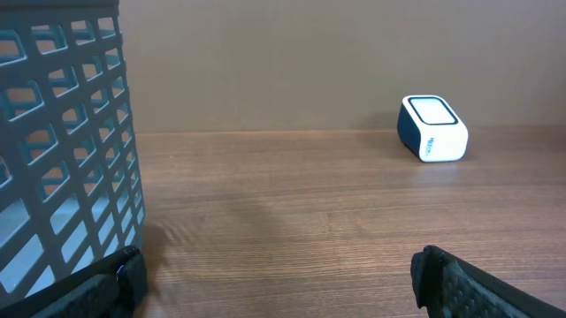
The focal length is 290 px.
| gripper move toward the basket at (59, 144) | left 127 millimeters / up 9 millimeters / forward 78 millimeters |
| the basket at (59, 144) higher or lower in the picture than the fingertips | higher |
